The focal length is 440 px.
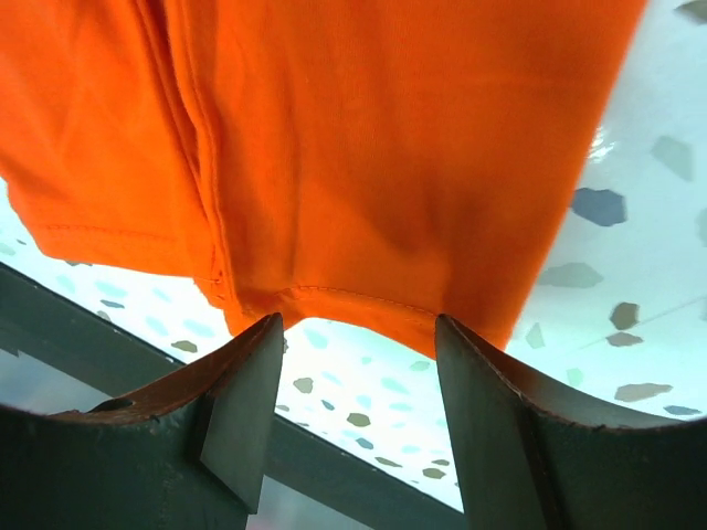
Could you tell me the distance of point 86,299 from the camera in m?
0.25

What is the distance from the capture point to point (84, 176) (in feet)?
0.53

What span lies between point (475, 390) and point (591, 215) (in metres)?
0.06

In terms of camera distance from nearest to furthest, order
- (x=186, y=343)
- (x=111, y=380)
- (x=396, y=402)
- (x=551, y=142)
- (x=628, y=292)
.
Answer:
(x=551, y=142) → (x=628, y=292) → (x=396, y=402) → (x=186, y=343) → (x=111, y=380)

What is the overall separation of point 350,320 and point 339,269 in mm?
26

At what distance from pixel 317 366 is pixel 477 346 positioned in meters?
0.13

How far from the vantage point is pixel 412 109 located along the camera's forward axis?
11.3 cm

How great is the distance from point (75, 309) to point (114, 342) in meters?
0.03

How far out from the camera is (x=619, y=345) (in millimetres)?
155

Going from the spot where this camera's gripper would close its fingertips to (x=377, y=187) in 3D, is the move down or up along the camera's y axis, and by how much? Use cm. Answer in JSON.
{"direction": "up", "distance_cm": 4.3}

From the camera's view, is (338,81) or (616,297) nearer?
(338,81)

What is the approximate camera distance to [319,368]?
0.23 m

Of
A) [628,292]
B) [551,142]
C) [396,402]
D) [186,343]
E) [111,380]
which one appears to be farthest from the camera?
[111,380]

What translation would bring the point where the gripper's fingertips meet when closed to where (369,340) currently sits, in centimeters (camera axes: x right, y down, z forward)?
(0.5, 1.3, 4.8)

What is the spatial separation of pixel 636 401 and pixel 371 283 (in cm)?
12.0

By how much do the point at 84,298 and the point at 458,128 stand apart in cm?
23.5

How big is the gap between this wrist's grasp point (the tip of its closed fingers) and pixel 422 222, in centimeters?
4.1

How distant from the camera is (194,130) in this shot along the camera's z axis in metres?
0.12

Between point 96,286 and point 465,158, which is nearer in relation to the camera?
point 465,158

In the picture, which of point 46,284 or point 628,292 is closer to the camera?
point 628,292

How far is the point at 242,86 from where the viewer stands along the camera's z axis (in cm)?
11.6

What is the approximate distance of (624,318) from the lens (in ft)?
0.48

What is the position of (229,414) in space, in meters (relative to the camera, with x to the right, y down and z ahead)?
(-0.027, 0.029, 0.089)

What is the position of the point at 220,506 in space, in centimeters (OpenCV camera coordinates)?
(-2.8, 4.6, 8.4)

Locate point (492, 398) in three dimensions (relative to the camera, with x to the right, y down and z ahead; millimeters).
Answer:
(25, 25, 84)

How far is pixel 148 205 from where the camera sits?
163mm

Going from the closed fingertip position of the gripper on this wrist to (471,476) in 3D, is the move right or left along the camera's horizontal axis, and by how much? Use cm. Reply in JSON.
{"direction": "right", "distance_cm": 2.7}
